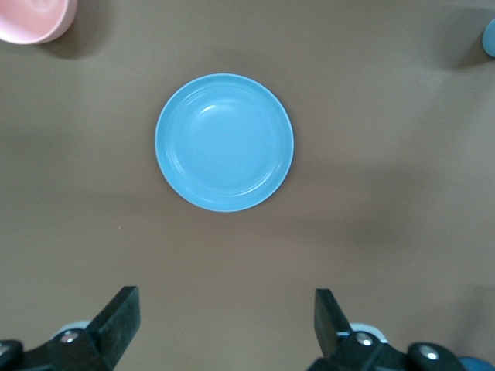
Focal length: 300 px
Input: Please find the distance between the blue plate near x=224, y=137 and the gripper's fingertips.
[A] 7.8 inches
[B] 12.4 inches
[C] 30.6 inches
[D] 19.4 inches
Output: [B] 12.4 inches
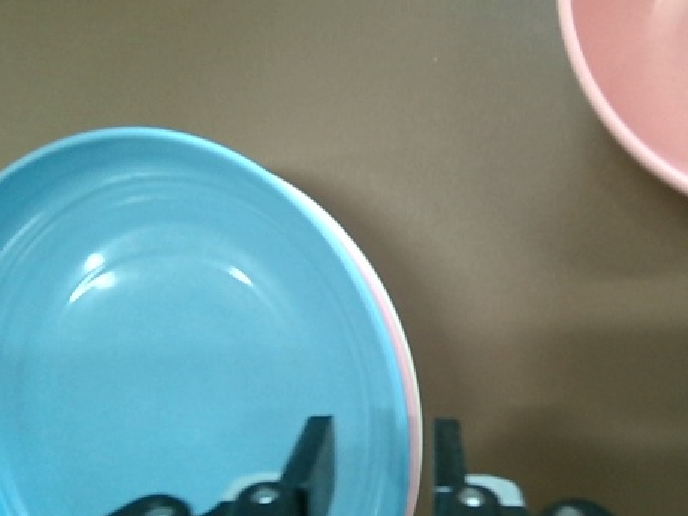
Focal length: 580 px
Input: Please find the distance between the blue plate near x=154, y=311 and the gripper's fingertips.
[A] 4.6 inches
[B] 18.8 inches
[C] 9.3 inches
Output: [A] 4.6 inches
